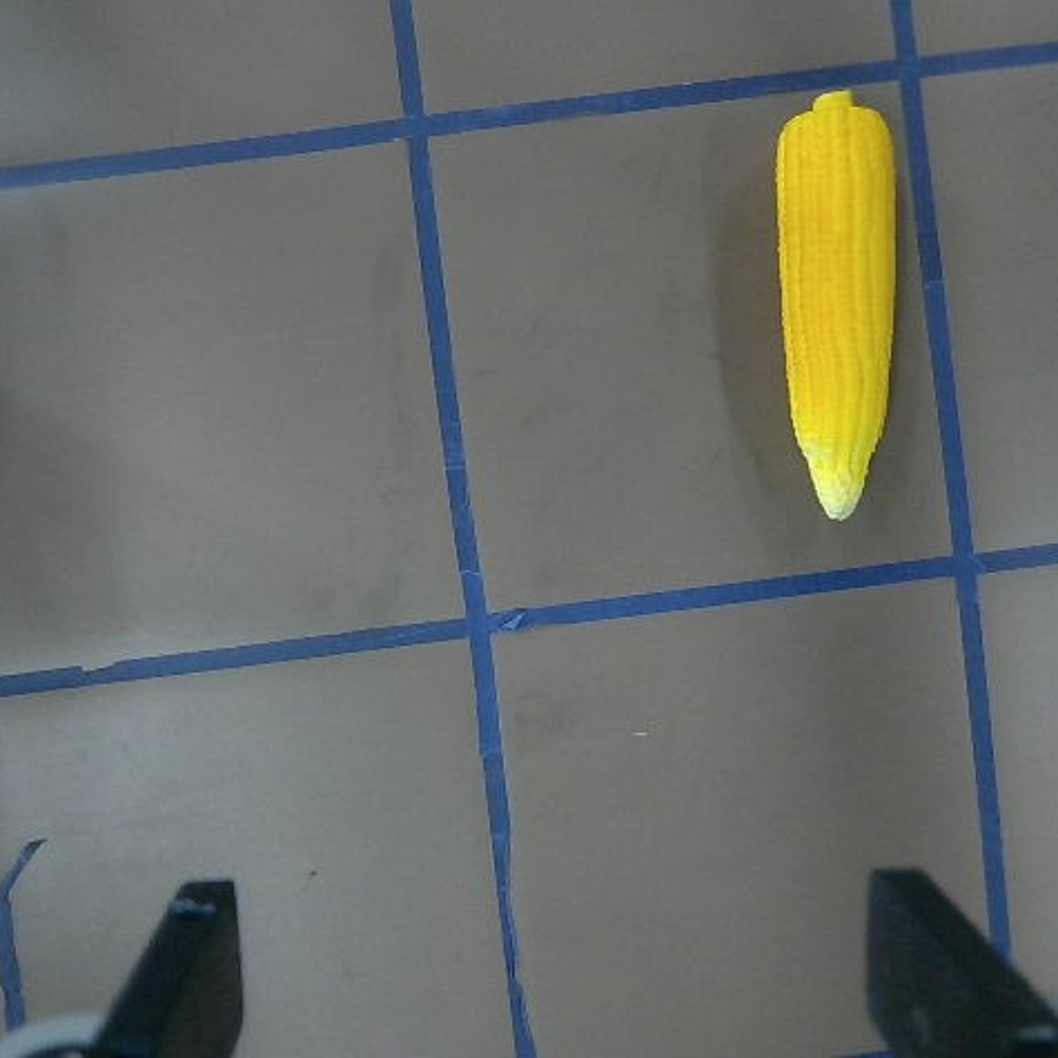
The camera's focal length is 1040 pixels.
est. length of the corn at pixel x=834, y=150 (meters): 0.19
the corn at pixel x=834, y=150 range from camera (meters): 0.44
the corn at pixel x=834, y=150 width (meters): 0.05
